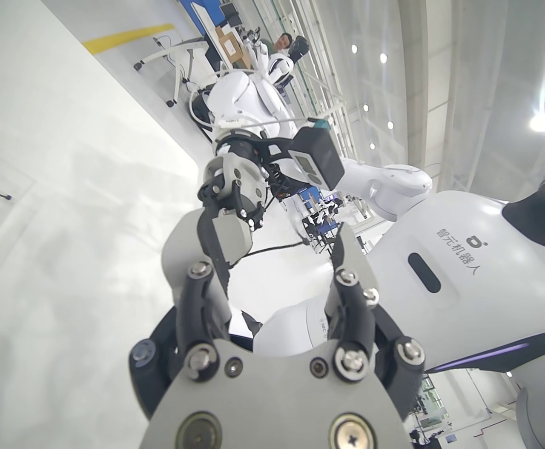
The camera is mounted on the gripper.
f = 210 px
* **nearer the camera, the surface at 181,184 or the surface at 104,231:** the surface at 104,231
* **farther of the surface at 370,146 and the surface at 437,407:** the surface at 370,146
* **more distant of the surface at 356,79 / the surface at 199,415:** the surface at 356,79
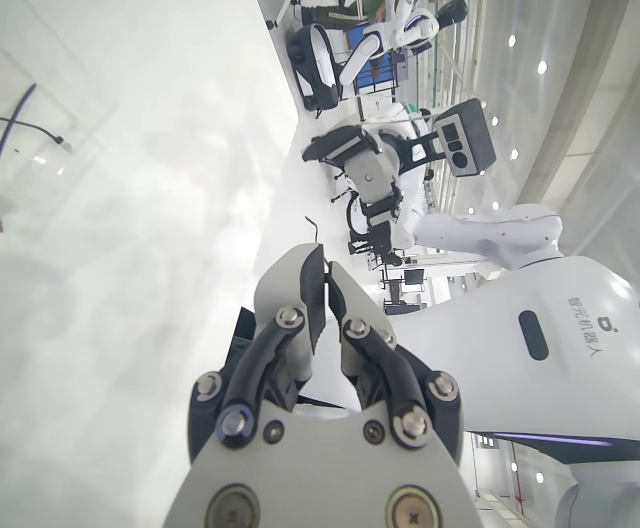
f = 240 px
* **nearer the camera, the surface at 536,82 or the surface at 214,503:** the surface at 214,503
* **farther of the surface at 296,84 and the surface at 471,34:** the surface at 471,34
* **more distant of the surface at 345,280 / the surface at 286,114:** the surface at 286,114
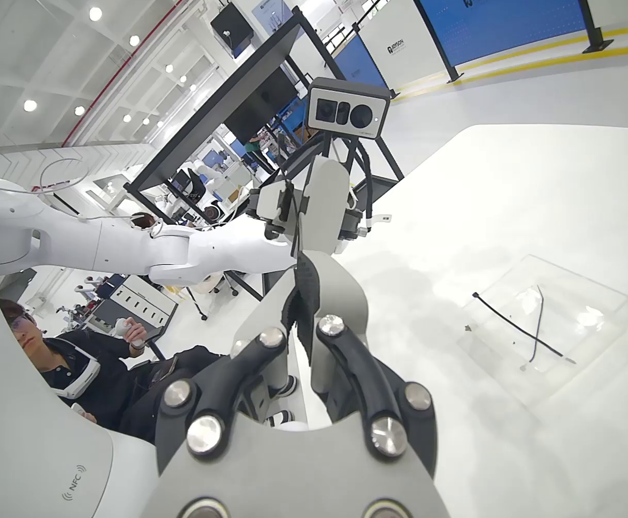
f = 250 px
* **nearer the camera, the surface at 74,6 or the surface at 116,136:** the surface at 74,6
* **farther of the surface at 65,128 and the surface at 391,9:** the surface at 65,128
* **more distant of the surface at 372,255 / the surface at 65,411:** the surface at 372,255
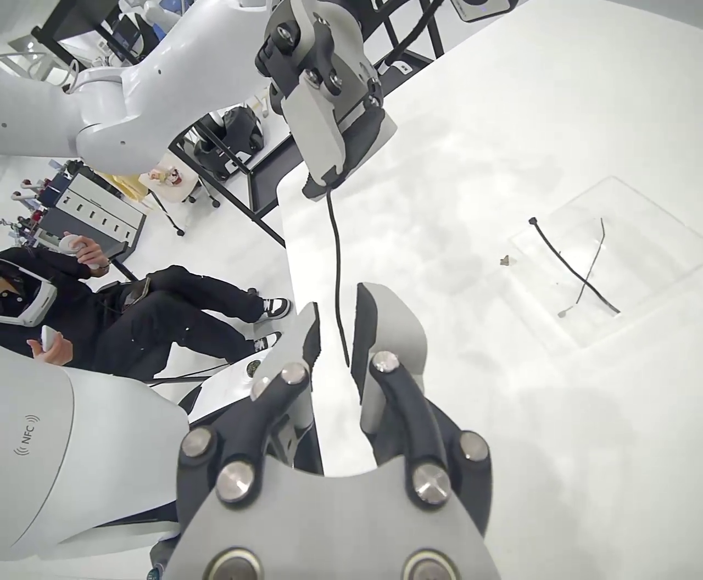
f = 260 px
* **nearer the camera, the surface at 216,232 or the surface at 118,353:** the surface at 118,353
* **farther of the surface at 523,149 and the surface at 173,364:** the surface at 173,364
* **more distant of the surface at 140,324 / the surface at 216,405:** the surface at 140,324
